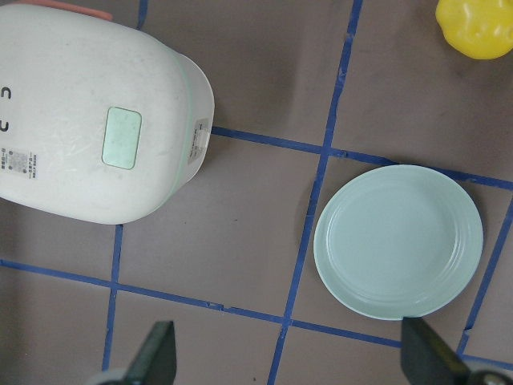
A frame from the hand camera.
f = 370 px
<question>How far is the button beyond where the jaws currently end, along the gripper axis in centimeters? A rough figure will do. Spell it out.</question>
<answer>thirteen centimetres</answer>
<question>how much to move the arm left or right and up or down so it lines up with the button
(in centimeters) A rough figure will do. Spell it out.</question>
<answer>eleven centimetres to the left, then ten centimetres up</answer>
